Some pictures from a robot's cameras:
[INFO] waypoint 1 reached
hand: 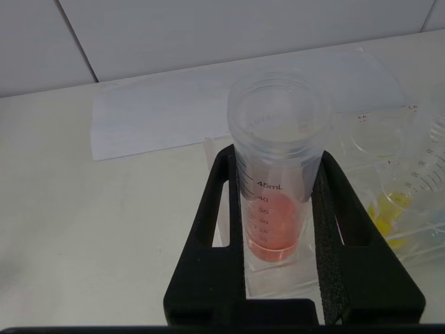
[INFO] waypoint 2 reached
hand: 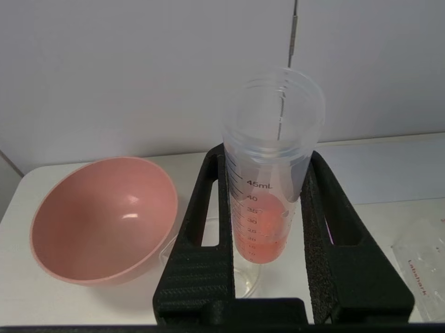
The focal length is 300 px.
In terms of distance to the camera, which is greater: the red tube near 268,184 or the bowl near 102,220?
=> Measured from the camera, the farther of the red tube near 268,184 and the bowl near 102,220 is the bowl.
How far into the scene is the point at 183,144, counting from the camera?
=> The camera sees the point at 183,144 at a depth of 44.5 centimeters.
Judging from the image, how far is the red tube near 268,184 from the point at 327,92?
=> Measured point to point, the red tube near 268,184 and the point at 327,92 are 32.7 centimeters apart.
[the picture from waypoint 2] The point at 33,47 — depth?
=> The image puts the point at 33,47 at a depth of 32.1 centimeters.
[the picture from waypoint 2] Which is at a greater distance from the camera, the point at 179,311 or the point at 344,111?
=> Between the point at 179,311 and the point at 344,111, the more distant from the lens is the point at 344,111.
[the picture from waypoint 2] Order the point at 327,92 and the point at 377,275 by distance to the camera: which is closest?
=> In the comparison between the point at 327,92 and the point at 377,275, the closer to the camera is the point at 377,275.
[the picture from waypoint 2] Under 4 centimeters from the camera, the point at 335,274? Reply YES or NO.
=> NO.
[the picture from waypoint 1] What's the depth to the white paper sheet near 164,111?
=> The white paper sheet near 164,111 is at a depth of 29.5 centimeters.
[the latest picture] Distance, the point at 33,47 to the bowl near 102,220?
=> Measured in 3D, the distance from the point at 33,47 to the bowl near 102,220 is 20.6 centimeters.
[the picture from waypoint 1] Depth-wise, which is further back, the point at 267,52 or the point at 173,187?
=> Ranking the point at 267,52 and the point at 173,187 by depth, the farther comes out as the point at 267,52.
